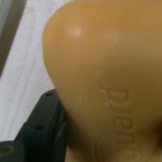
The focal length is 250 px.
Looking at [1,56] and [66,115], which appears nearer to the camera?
[66,115]

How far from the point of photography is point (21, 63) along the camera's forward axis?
171 millimetres

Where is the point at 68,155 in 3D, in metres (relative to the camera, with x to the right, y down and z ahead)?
(-0.005, 0.028, 0.095)

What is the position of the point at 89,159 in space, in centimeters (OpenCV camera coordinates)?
(0.3, 2.8, 8.9)

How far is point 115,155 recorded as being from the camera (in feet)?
0.283

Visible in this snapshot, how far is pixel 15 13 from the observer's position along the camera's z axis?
0.167m

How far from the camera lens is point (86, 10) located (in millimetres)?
72

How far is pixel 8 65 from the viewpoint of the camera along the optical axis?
0.171 m

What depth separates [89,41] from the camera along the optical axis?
0.071 metres

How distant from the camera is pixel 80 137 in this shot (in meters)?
0.087

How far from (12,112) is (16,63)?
0.034 m

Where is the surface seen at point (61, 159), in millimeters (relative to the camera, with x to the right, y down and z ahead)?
(-6, 26, 82)

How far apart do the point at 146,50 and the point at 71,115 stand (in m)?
0.034

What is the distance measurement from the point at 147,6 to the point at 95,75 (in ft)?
0.081

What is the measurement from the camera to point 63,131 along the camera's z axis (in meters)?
0.083

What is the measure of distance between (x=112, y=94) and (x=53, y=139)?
0.88 inches

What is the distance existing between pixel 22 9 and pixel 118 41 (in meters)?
0.115

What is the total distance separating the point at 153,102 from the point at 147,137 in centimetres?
1.4

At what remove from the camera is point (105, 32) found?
0.228ft

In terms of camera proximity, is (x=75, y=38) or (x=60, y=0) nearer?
(x=75, y=38)

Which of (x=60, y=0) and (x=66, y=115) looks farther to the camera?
(x=60, y=0)
